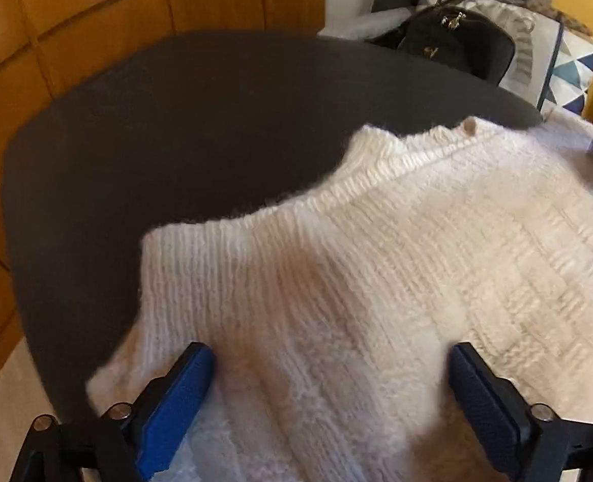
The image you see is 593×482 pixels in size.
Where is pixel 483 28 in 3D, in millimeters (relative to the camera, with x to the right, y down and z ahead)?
(393, -482, 479)

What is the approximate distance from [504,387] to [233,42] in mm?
653

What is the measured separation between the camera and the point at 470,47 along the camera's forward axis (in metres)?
0.51

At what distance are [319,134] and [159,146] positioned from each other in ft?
0.55

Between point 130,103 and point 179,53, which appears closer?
point 130,103

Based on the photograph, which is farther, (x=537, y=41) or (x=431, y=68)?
(x=537, y=41)

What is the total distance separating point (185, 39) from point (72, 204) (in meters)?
0.58

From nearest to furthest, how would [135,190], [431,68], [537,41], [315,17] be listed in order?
1. [135,190]
2. [431,68]
3. [537,41]
4. [315,17]

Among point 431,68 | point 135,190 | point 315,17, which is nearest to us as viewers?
point 135,190

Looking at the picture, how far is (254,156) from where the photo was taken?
0.26 m

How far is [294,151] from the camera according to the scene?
262 mm

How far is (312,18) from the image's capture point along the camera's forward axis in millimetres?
1136

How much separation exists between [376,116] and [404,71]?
142mm

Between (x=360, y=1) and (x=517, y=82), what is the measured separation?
865 millimetres

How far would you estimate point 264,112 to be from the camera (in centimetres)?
31.2

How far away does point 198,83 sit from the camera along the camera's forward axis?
39.9cm

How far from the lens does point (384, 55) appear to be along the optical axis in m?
0.40

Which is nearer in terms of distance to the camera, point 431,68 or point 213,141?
point 213,141

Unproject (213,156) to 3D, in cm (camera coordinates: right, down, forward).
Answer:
(-7.6, -7.7, 27.3)

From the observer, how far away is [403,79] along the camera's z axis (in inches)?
13.27

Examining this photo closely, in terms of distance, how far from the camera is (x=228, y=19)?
2.772 feet

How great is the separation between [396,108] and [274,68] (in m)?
0.20

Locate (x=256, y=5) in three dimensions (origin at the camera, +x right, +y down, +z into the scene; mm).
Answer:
(-169, -850, 892)
